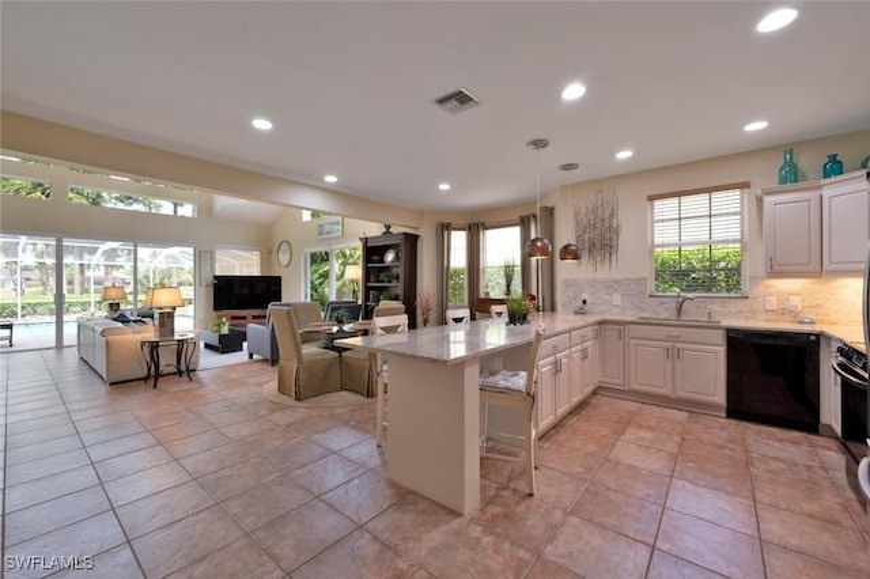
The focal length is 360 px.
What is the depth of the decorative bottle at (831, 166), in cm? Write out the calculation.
Edge pixels: (832, 153), (832, 177)
Actual size ≈ 22.0 cm
Size in the image = 177 - 153 = 24 px
Distance = focal length × actual size / size in the image = 360 × 22.0 / 24 = 330.0 cm
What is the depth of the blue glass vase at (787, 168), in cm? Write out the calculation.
Edge pixels: (789, 148), (788, 184)
Actual size ≈ 35.4 cm
Size in the image = √((789 - 788)² + (184 - 148)²) = 36 px
Distance = focal length × actual size / size in the image = 360 × 35.4 / 36 = 354.0 cm
